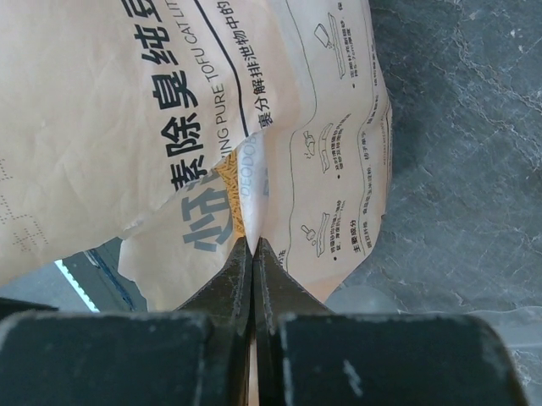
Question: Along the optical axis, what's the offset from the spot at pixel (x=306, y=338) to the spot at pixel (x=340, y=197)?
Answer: 5.8 inches

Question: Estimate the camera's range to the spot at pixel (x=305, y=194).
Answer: 6.6 inches

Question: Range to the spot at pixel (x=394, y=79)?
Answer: 10.1 inches

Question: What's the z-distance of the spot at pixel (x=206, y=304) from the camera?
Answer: 3.2 inches

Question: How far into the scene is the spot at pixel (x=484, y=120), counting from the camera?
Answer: 9.7 inches

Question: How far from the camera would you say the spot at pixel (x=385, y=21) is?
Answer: 9.7 inches

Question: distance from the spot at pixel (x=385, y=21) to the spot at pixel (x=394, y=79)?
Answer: 1.5 inches

